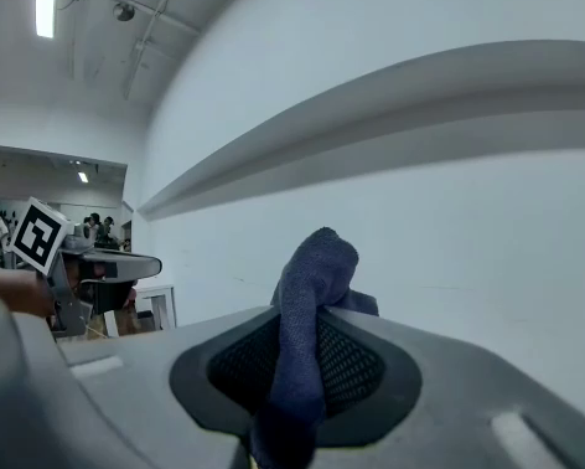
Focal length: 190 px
Is the surface at (444, 72) or the surface at (389, 175) the nearer one?
Answer: the surface at (444, 72)
Compute the depth of the surface at (383, 190) in camera coordinates.
Answer: about 41.3 centimetres
How far is the surface at (389, 175) from the surface at (305, 372)?
Answer: about 43.9 centimetres
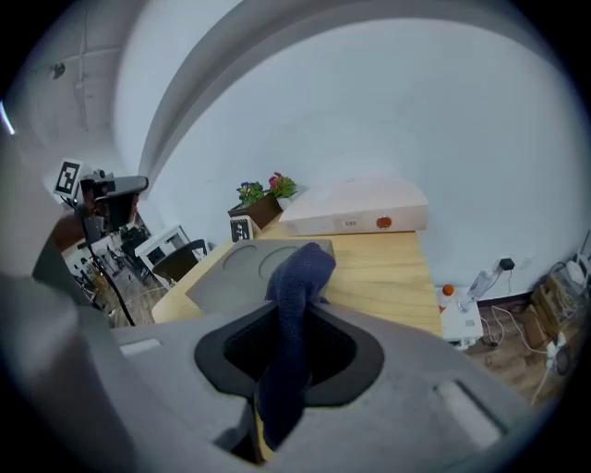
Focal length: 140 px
Is the surface at (380, 247) or the cloth at (297, 278) the nearer one?
Answer: the cloth at (297, 278)
Compute the depth of the grey box at (236, 276) in camera coordinates.
Answer: about 22.6 centimetres
How far is the cloth at (297, 278) from the grey box at (236, 276)?
Answer: about 16.6 centimetres
